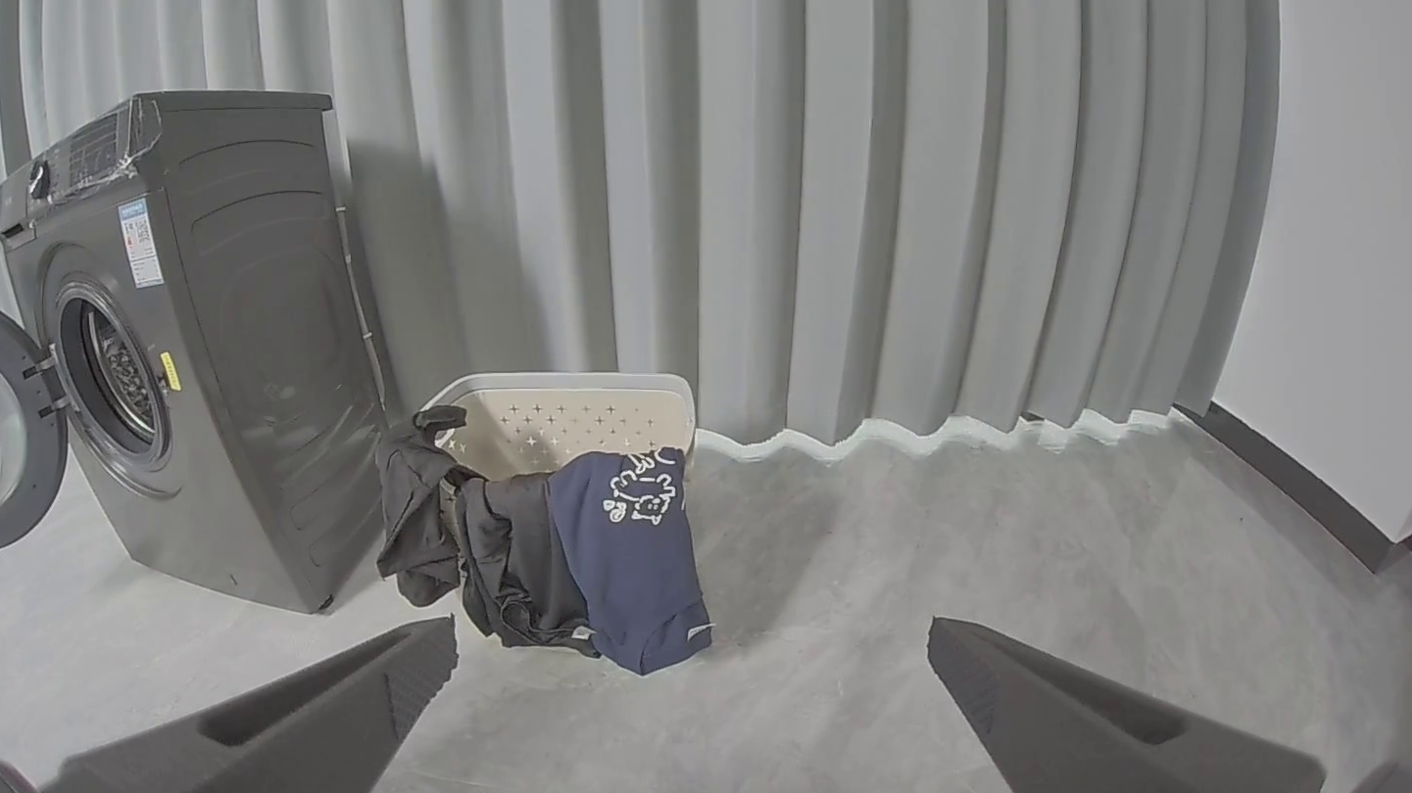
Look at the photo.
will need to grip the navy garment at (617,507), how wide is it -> Around 0.136 m.
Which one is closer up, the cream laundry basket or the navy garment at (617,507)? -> The navy garment.
